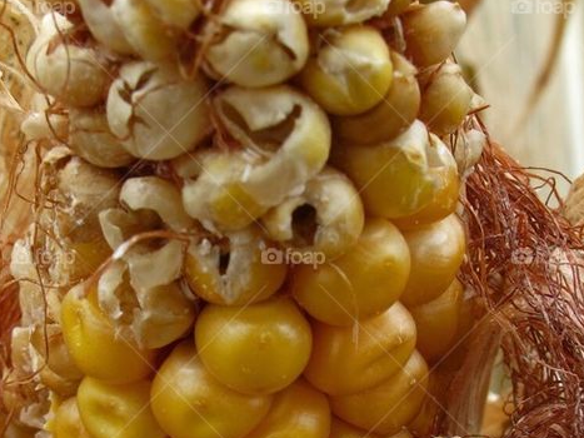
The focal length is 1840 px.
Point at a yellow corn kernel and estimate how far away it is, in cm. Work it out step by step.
Location: (357, 277)
Opposite edges: (304, 309), (405, 245)
Span in pixels = √((405 − 304)² + (309 − 245)²) = 120 px
Actual span ≈ 1.2 cm
Distance = focal length × actual span / span in pixels = 1840 × 1.2 / 120 = 18.4 cm
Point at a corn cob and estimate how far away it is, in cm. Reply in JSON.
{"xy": [233, 194], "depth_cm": 18.2}
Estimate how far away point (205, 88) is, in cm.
18.2
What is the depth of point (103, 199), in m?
0.192
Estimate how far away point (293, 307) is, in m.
0.192
